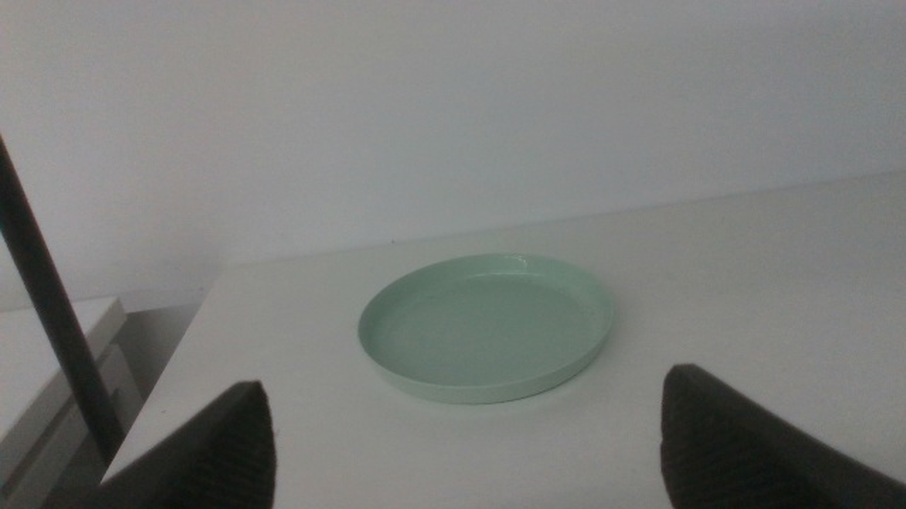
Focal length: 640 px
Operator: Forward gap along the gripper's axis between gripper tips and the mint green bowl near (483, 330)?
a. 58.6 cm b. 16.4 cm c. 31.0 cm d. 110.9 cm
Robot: c.
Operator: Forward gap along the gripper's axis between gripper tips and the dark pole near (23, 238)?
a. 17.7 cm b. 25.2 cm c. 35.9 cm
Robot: b.
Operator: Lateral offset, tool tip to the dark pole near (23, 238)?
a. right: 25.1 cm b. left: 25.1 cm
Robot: b.
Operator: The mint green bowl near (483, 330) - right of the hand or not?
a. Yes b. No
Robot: a.
